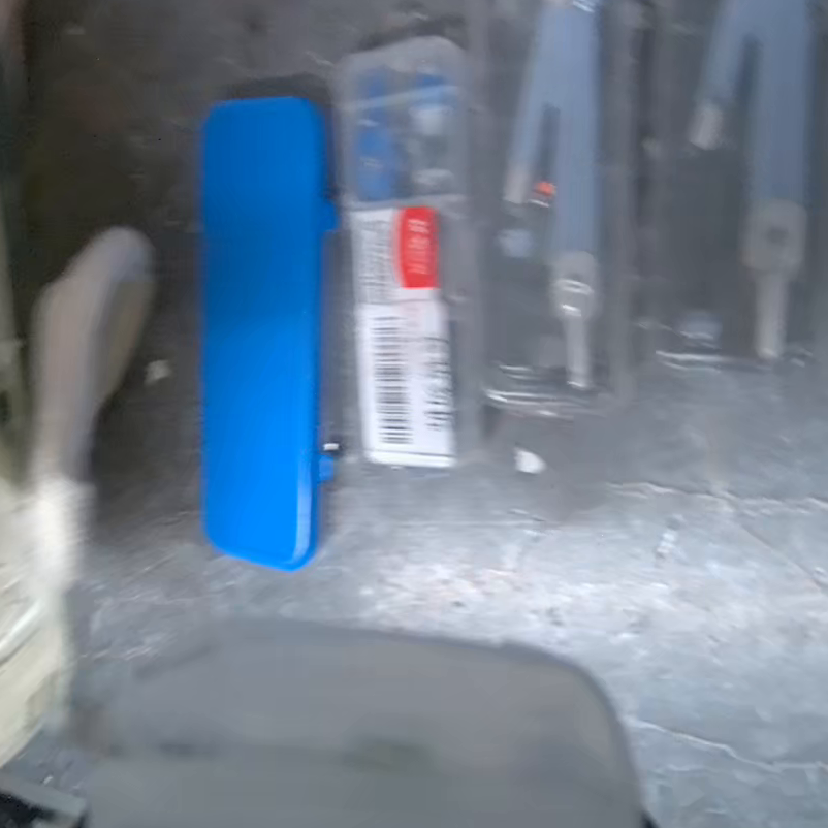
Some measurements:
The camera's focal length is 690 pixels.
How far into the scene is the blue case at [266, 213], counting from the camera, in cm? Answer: 26.3 centimetres
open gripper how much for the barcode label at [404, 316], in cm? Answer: 3.5 centimetres
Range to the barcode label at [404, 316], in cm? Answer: 25.3 centimetres
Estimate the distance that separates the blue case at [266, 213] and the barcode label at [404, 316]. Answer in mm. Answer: 64 millimetres
